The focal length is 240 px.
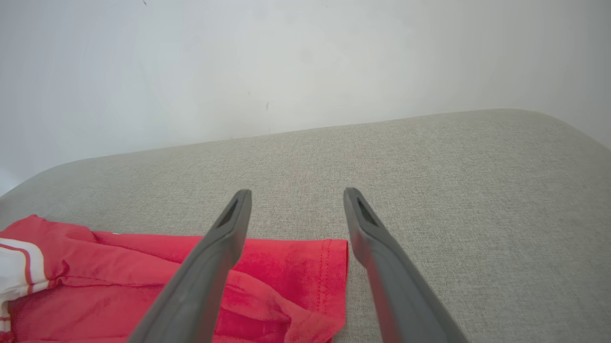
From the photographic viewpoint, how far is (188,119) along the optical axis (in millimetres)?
593

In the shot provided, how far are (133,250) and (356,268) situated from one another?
0.634 feet

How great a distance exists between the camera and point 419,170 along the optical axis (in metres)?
0.254

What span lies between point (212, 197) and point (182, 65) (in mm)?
389

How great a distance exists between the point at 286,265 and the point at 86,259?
18.3 cm

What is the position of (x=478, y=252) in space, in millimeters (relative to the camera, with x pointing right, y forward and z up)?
(129, 171, -62)

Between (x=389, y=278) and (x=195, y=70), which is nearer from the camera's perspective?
(x=389, y=278)

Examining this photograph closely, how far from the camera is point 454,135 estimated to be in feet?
1.000

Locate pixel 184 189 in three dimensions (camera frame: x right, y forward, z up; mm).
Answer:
(-154, 300, -25)

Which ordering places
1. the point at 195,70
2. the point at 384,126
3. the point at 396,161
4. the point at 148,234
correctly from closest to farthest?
the point at 148,234
the point at 396,161
the point at 384,126
the point at 195,70

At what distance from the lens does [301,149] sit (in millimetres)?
337

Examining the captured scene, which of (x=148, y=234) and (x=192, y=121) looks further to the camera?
(x=192, y=121)

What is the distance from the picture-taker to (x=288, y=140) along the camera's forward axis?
37.9 centimetres

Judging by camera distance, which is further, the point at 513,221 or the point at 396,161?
the point at 396,161

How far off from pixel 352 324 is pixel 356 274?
3.3cm

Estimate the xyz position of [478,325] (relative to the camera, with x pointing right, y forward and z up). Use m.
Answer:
(0.105, 0.137, -0.094)

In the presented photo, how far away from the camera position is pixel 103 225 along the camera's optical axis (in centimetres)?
27.1

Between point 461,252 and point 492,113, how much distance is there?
29.6 centimetres

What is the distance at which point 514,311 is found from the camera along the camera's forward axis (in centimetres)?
13.8

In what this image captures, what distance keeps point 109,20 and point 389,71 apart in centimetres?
59.0

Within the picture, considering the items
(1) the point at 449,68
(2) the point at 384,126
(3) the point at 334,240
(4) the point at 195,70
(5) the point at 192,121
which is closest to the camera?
(3) the point at 334,240

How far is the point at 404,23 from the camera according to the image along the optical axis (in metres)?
0.414

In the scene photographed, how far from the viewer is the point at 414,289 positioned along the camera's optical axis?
61 millimetres
